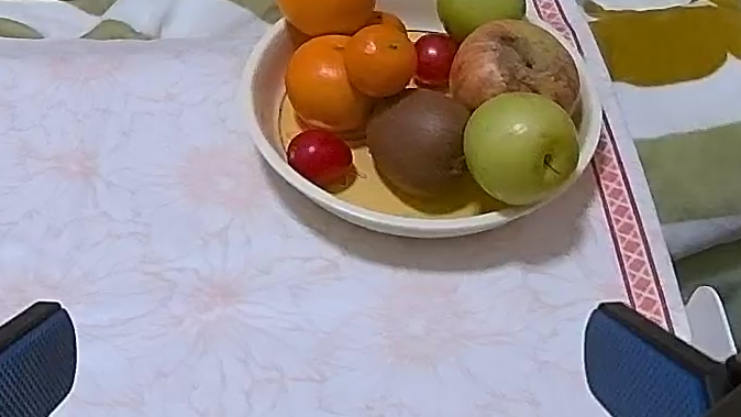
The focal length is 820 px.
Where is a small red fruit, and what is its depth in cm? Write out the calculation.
Pixel: (318, 156)
Opposite edges: (292, 137), (354, 180)
Apparent span = √((354 - 292)² + (180 - 137)²) = 75 px
Real span ≈ 4.2 cm
Distance from the camera = focal length · real span / apparent span = 820 · 4.2 / 75 = 45.9 cm
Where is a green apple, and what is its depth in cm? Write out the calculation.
Pixel: (521, 147)
Opposite edges: (473, 178), (568, 115)
Apparent span = √((568 - 473)² + (178 - 115)²) = 114 px
Real span ≈ 5.4 cm
Distance from the camera = focal length · real span / apparent span = 820 · 5.4 / 114 = 38.8 cm
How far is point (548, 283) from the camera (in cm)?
39.8
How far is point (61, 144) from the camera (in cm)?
47.1
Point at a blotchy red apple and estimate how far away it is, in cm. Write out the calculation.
Pixel: (512, 68)
Opposite edges: (455, 57), (579, 78)
Apparent span = √((579 - 455)² + (78 - 57)²) = 126 px
Real span ≈ 6.9 cm
Distance from the camera = focal length · real span / apparent span = 820 · 6.9 / 126 = 44.9 cm
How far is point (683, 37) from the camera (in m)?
0.679
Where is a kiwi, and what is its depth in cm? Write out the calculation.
Pixel: (422, 136)
Opposite edges: (417, 201), (418, 88)
Apparent span = √((418 - 417)² + (201 - 88)²) = 113 px
Real span ≈ 5.8 cm
Distance from the camera = focal length · real span / apparent span = 820 · 5.8 / 113 = 42.1 cm
